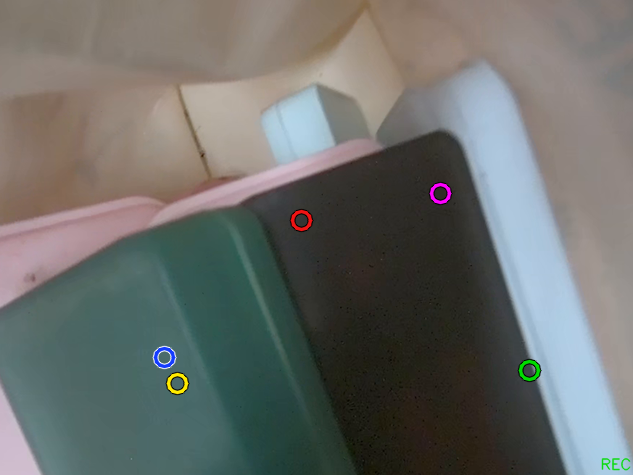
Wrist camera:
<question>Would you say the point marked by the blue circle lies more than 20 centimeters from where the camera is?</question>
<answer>No.</answer>
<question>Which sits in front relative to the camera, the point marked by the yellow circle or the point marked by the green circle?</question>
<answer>The point marked by the yellow circle.</answer>
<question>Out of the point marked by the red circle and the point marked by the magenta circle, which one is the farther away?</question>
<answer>The point marked by the magenta circle.</answer>
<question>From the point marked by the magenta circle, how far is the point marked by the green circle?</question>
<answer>About 6.2 centimeters.</answer>
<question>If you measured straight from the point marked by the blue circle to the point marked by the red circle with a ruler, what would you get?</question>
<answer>About 3.9 centimeters.</answer>
